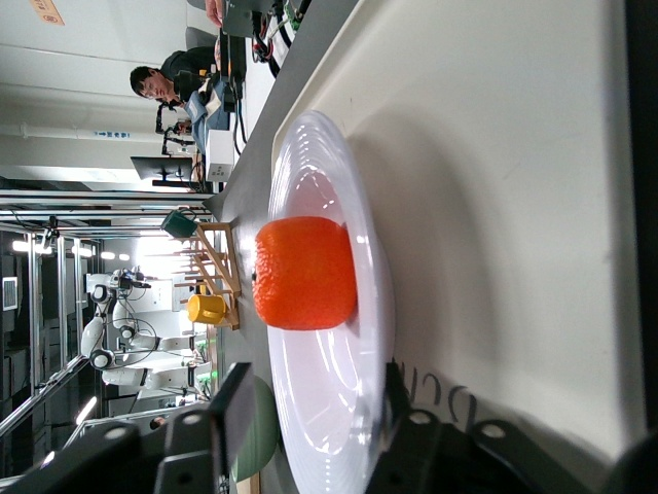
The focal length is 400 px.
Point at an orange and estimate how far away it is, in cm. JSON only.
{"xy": [304, 282], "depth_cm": 20.4}
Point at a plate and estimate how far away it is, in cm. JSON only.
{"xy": [327, 371], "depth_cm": 26.9}
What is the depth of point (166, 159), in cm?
245.8
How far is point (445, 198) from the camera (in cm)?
15.1
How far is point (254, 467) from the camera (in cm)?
46.6
